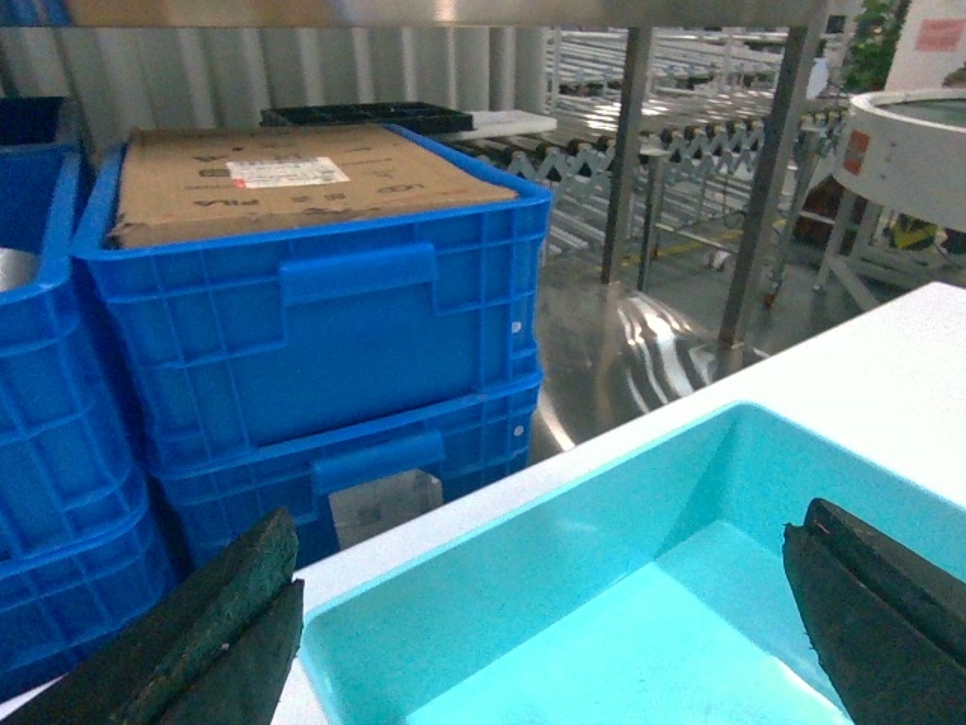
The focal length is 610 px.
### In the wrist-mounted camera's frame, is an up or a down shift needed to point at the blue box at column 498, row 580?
down

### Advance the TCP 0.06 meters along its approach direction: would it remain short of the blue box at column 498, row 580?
yes

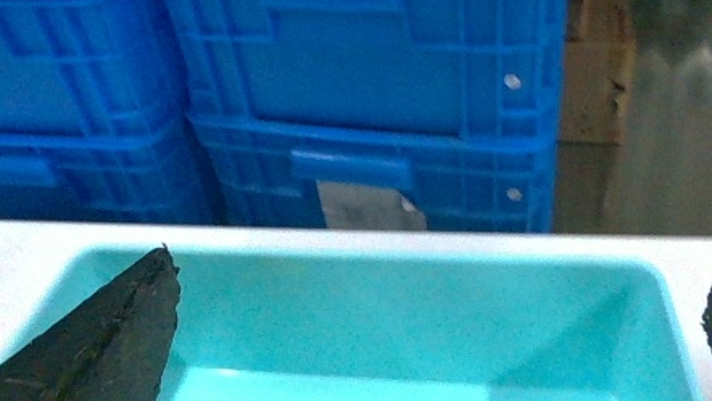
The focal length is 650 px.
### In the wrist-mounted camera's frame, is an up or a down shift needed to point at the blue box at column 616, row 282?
down

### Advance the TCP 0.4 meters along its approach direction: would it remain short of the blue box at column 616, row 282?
no

